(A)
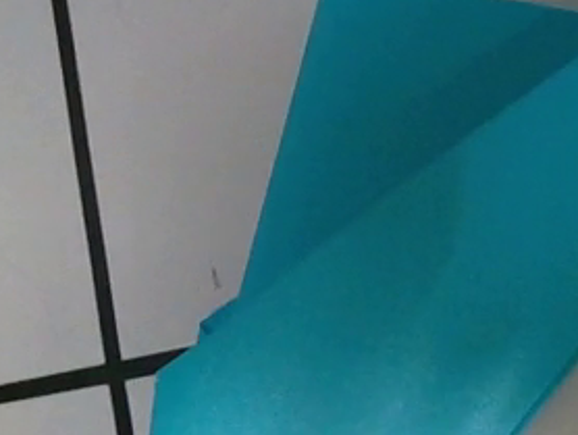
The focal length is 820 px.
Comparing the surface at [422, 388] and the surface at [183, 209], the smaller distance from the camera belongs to the surface at [422, 388].
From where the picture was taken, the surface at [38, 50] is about 6.8 in away.
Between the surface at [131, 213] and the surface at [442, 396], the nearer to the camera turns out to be the surface at [442, 396].
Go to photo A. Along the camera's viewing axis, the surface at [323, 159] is 5.7 in out.
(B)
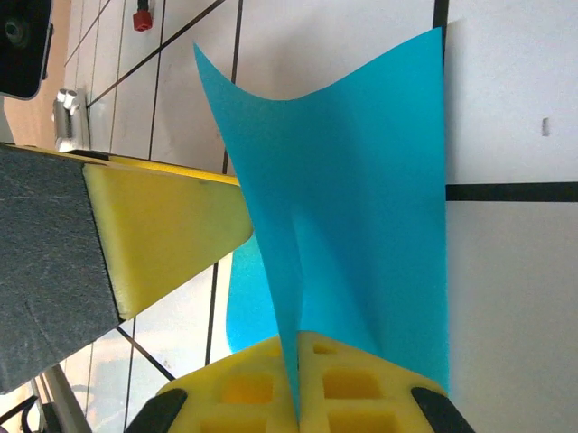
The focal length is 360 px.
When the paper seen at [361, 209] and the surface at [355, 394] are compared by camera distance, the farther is the paper seen at [361, 209].
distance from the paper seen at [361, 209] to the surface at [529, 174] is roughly 1.6 in
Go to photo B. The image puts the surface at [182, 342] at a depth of 7.3 in.
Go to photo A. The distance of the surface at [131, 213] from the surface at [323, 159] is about 1.6 in.
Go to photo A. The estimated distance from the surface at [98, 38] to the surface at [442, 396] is 3.9 in.
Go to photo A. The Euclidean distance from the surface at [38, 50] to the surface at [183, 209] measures 1.9 in.
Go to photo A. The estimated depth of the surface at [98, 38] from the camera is 6.6 in.
